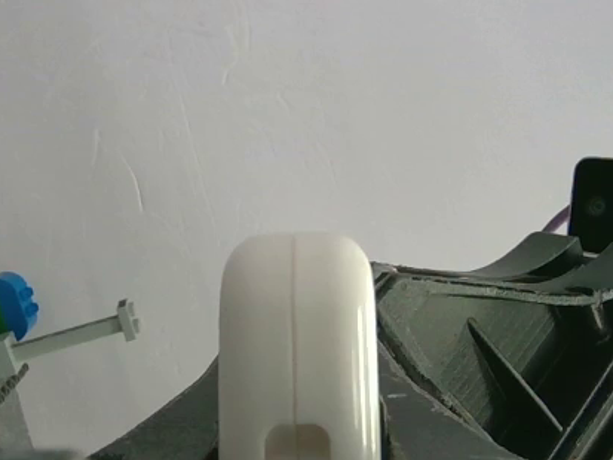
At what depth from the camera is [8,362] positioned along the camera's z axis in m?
0.555

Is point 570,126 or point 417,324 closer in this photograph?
point 417,324

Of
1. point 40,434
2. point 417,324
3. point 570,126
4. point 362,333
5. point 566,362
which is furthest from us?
point 570,126

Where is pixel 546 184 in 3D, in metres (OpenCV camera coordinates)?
(0.284, -0.053, 0.753)

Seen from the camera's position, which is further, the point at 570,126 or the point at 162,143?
the point at 570,126

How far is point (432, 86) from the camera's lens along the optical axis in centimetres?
74.0

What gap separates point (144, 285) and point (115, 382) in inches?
4.34

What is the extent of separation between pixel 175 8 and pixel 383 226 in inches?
13.07

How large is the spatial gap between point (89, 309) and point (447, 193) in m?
0.420

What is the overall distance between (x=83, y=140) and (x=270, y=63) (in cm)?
22.0

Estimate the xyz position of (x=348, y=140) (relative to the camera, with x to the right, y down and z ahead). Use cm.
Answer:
(4.7, -10.1, 72.8)

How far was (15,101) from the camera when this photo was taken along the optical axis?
2.242ft

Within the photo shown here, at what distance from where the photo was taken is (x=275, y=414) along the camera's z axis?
2.69 inches

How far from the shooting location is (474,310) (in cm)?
18.4

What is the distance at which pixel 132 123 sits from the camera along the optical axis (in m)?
0.700

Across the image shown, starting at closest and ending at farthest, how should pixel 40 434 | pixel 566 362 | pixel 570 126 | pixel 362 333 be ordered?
1. pixel 362 333
2. pixel 566 362
3. pixel 40 434
4. pixel 570 126

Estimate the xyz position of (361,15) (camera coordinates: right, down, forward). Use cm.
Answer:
(6.2, -24.2, 73.2)

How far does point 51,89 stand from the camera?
27.13 inches

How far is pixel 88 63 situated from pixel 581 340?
62.3 centimetres

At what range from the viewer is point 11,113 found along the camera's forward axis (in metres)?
0.682

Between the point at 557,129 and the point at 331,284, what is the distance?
0.759m

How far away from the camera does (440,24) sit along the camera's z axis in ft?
2.431

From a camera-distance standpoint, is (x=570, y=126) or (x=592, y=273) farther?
(x=570, y=126)
